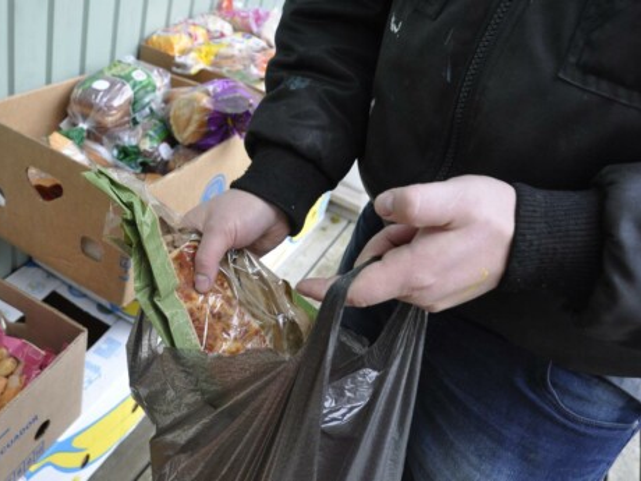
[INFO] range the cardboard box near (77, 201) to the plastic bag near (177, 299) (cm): 49
